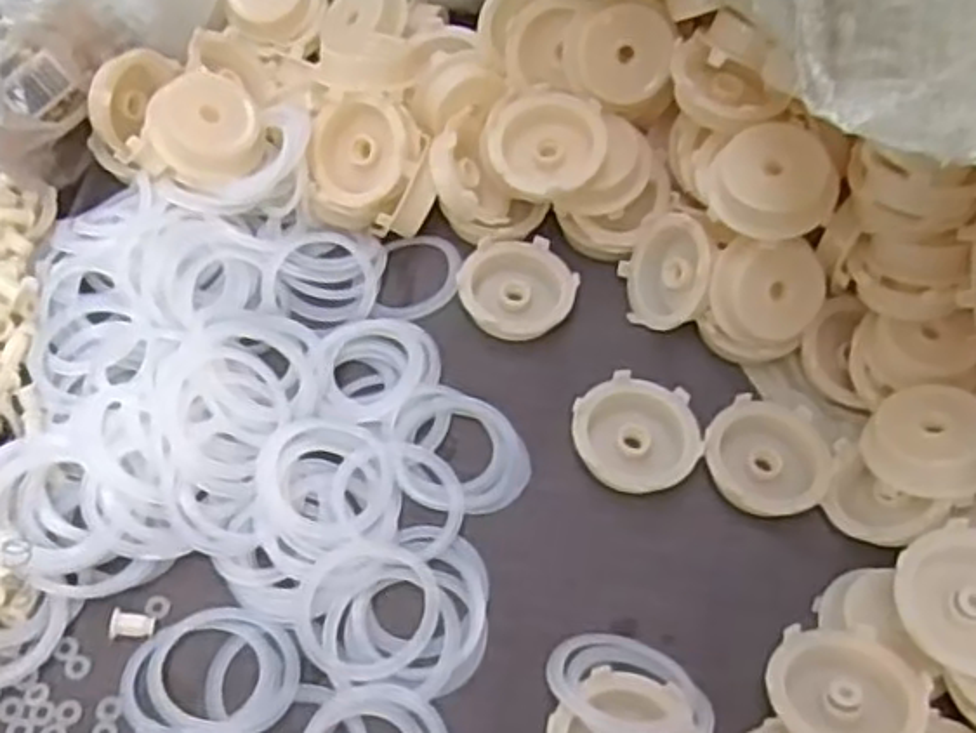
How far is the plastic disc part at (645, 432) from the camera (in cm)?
43.2
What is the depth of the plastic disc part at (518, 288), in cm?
47.4
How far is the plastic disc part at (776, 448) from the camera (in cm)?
43.1
